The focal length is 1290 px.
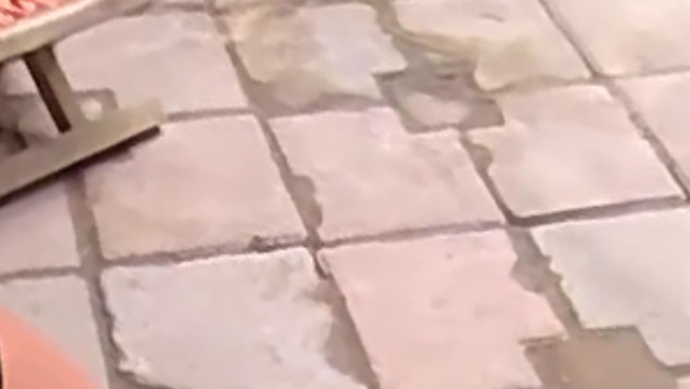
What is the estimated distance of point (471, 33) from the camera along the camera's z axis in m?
1.578

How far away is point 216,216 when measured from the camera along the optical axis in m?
1.230

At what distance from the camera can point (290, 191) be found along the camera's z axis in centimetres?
129.6

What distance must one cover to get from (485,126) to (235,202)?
31.4 cm

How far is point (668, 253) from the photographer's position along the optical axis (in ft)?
4.195

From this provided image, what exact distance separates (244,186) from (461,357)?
28.0cm

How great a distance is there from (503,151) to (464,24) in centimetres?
29.6

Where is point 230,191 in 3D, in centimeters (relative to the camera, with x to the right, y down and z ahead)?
(-11.2, -0.3, 126.7)

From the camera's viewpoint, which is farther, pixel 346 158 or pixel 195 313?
pixel 346 158

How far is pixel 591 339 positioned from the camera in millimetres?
1187

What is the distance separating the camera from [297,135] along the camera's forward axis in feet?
4.383

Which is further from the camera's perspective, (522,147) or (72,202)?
(522,147)

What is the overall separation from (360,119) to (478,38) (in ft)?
0.838

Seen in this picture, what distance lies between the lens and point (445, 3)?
1612 mm

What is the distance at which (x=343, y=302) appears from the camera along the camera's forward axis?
1174 millimetres

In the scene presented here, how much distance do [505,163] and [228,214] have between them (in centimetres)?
31.2

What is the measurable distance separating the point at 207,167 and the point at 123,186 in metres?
0.090

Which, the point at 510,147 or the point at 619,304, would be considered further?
the point at 510,147

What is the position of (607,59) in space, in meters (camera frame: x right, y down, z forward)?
(0.331, -0.171, 1.641)

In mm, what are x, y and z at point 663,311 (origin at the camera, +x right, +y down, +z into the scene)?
(294, 108, 1219)

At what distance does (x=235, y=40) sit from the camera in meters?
1.494
